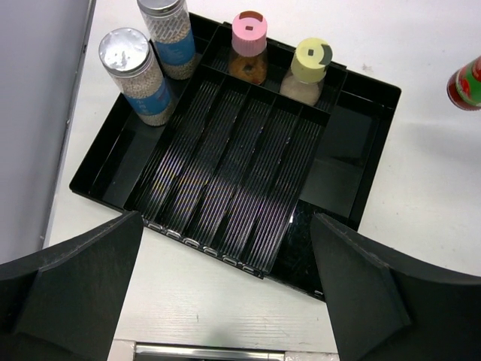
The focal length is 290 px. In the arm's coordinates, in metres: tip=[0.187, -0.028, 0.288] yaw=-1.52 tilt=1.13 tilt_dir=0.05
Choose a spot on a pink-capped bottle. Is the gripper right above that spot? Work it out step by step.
Pink-capped bottle: at (248, 60)
Spot straight below the gripper: (234, 244)
Gap right in the image ≈ 0.020 m
Gap up in the image ≈ 0.250 m
Image right, in the arm's axes = (cos(yaw), sin(yaw)) = (cos(-1.52), sin(-1.52)) = (0.051, -0.999)
Image up, in the arm's axes = (-sin(yaw), cos(yaw)) = (0.999, 0.051)
Move = gap right * image right + gap up * image up = 0.020 * (0.051, -0.999) + 0.250 * (0.999, 0.051) = (0.251, -0.007) m
Target = tip + move = (0.187, -0.028) + (0.251, -0.007) = (0.438, -0.035) m
Length of the move = sqrt(0.251^2 + (-0.007)^2) = 0.251 m
Lined up (within 0.02 m)? 0.251 >= 0.02, so no
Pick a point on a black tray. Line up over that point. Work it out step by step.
Black tray: at (231, 180)
Spot straight below the gripper: (234, 244)
Gap right in the image ≈ -0.005 m
Gap up in the image ≈ 0.092 m
Image right, in the arm's axes = (cos(yaw), sin(yaw)) = (cos(-1.52), sin(-1.52)) = (0.051, -0.999)
Image up, in the arm's axes = (-sin(yaw), cos(yaw)) = (0.999, 0.051)
Move = gap right * image right + gap up * image up = -0.005 * (0.051, -0.999) + 0.092 * (0.999, 0.051) = (0.092, 0.010) m
Target = tip + move = (0.187, -0.028) + (0.092, 0.010) = (0.279, -0.018) m
Length of the move = sqrt(0.092^2 + 0.010^2) = 0.093 m
Lined up before moving (within 0.02 m)? 0.093 >= 0.02, so no
